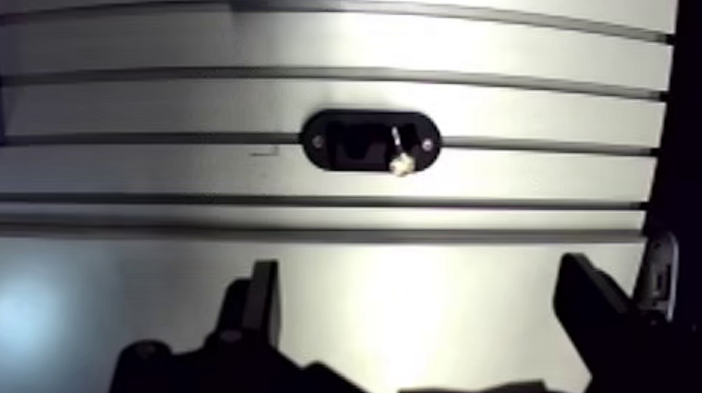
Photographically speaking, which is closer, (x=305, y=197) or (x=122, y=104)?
(x=122, y=104)

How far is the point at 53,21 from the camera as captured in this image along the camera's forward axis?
1.251ft

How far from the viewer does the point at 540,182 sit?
0.455 m

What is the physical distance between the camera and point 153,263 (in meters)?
0.441

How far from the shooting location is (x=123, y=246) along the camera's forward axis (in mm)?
433

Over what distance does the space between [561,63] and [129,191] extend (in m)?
0.354

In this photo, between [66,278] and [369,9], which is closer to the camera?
[369,9]

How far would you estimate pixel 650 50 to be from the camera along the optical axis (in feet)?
1.382

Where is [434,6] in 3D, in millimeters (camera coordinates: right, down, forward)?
(62, -140, 407)

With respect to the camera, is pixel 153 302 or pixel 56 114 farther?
pixel 153 302

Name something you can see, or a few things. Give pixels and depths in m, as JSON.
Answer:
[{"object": "bolt", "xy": [399, 159], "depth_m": 0.386}]

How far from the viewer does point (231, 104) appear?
0.416 metres

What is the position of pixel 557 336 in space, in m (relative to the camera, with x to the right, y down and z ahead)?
(0.192, 0.128, 0.498)

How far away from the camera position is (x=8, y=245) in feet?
1.398

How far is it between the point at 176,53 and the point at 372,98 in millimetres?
149

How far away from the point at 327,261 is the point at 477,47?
0.203 m

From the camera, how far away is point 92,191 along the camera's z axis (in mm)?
432

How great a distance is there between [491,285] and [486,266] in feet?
0.066
